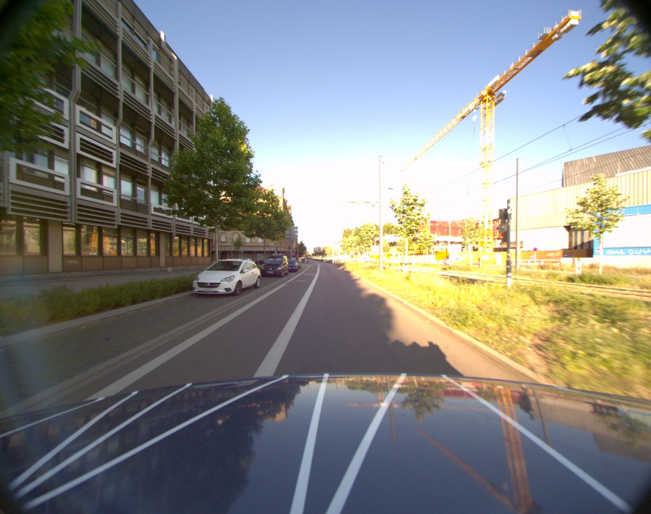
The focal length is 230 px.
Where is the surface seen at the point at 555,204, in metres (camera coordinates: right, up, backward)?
(52.93, 12.62, -52.96)

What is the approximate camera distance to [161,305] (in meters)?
7.61

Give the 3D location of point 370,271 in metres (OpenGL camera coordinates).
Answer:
(3.50, -0.95, -18.55)

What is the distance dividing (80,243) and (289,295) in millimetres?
13868

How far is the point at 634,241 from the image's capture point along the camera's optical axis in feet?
101

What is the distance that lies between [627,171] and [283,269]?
71.7 meters

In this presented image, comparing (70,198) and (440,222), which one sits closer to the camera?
(70,198)

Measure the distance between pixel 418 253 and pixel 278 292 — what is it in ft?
192

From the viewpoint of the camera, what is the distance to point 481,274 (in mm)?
20492

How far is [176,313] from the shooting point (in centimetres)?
678

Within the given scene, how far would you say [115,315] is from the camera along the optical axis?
6.40 metres

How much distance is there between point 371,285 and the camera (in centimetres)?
1195

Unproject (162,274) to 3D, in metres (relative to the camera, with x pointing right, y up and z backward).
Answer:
(-13.62, -1.23, -18.97)

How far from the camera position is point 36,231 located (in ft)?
39.3

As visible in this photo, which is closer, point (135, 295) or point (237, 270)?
point (135, 295)

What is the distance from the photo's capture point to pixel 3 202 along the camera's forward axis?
985 cm

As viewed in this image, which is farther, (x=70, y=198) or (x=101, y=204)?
(x=101, y=204)

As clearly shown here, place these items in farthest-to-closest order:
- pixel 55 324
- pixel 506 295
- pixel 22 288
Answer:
pixel 22 288 → pixel 506 295 → pixel 55 324

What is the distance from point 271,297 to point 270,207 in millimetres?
15392

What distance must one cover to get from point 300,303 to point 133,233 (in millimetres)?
16756

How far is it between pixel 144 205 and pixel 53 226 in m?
6.49

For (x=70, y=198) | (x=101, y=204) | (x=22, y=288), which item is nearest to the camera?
(x=22, y=288)

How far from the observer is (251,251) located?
5503 centimetres
